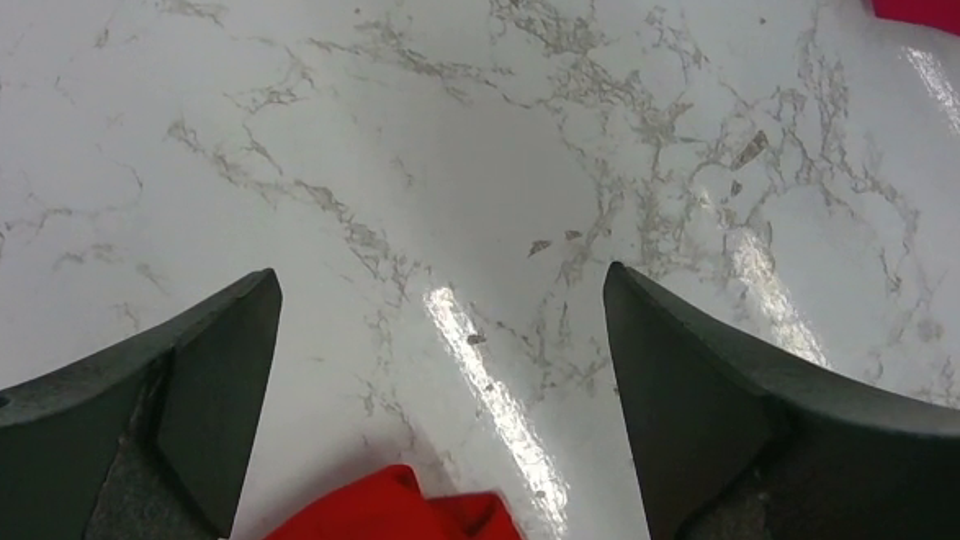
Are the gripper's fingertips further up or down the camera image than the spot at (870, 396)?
up

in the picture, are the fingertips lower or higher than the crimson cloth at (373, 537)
higher

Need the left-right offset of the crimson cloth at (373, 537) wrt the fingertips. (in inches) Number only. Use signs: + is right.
-1.3

